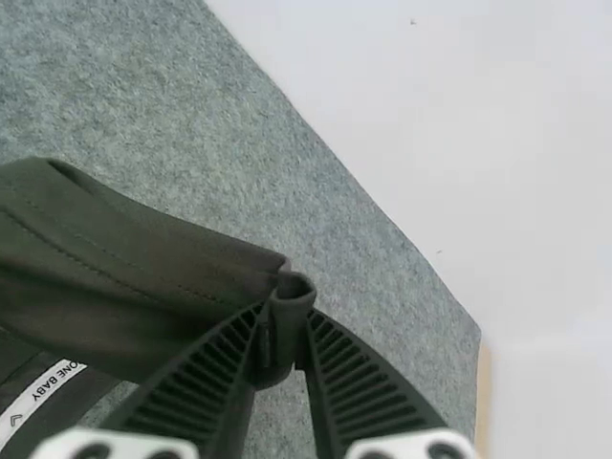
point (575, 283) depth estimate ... 42.5 cm.
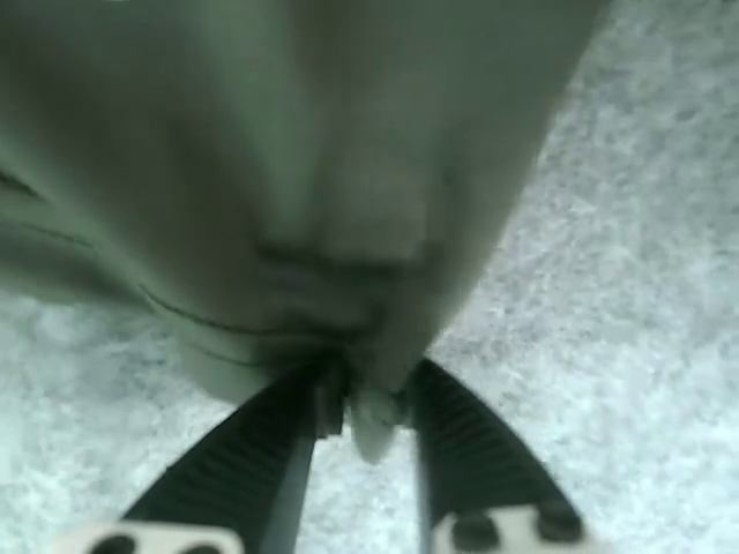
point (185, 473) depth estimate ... 9.1 cm.
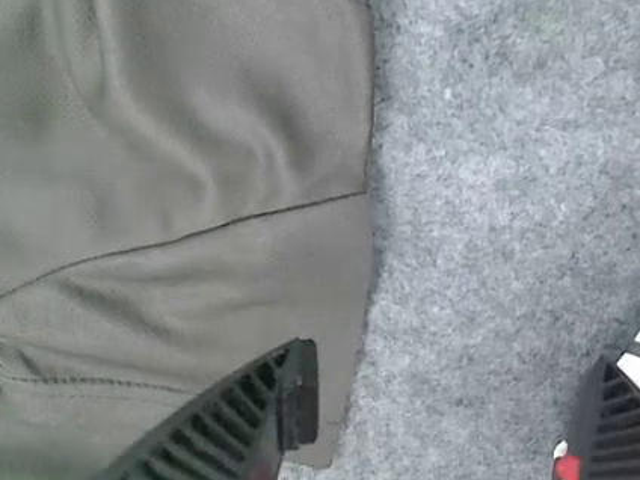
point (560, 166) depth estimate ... 21.5 cm.
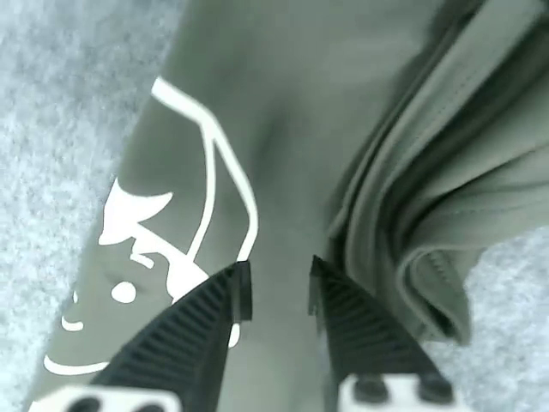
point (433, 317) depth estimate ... 14.2 cm.
